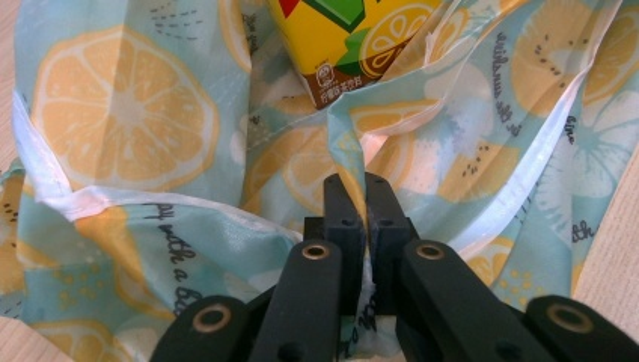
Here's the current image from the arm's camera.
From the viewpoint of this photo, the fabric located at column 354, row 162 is 96 millimeters away.
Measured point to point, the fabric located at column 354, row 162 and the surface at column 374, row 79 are 69 millimeters apart.
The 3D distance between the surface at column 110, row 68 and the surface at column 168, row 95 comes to 19 millimeters.
